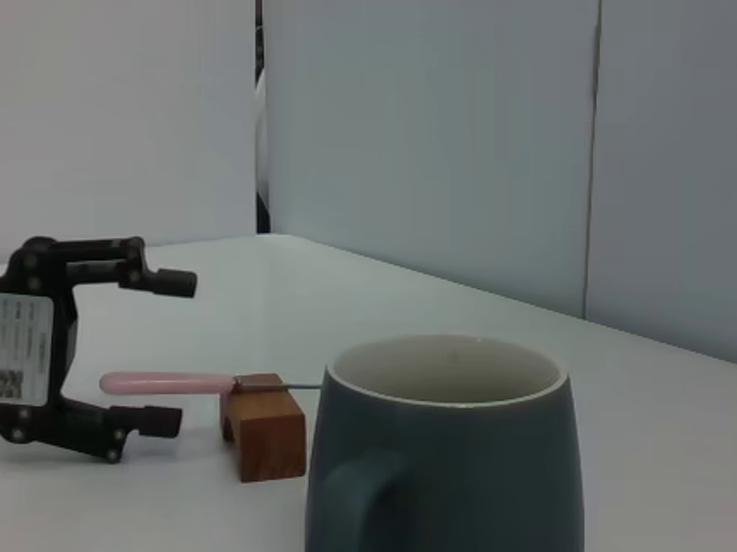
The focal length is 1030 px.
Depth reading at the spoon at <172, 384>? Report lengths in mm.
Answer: 473
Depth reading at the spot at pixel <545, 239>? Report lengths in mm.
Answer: 755
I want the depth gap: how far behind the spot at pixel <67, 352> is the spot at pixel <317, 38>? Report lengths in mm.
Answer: 463
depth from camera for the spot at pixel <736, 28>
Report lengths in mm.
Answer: 612
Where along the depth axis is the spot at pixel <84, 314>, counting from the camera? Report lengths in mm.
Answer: 725
